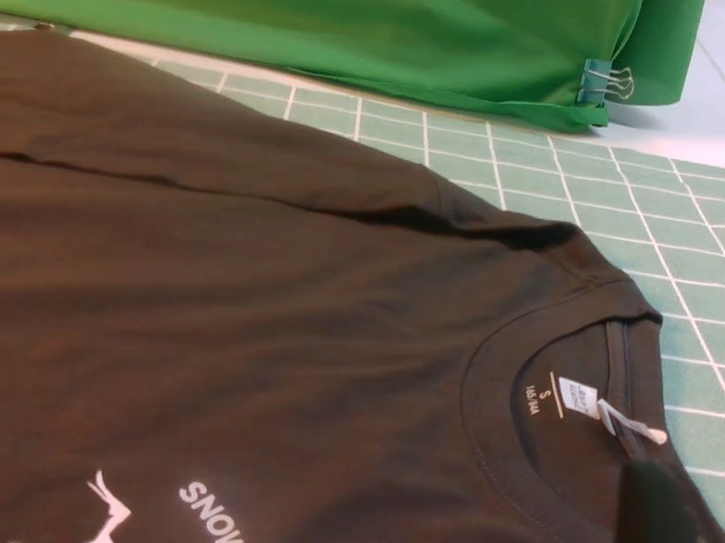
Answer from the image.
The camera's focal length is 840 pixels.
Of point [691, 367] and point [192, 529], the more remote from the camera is point [691, 367].
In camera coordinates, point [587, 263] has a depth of 463 mm.
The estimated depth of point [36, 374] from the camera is 340 mm.
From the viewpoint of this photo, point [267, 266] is 422 mm away.
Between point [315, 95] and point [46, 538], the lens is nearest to point [46, 538].
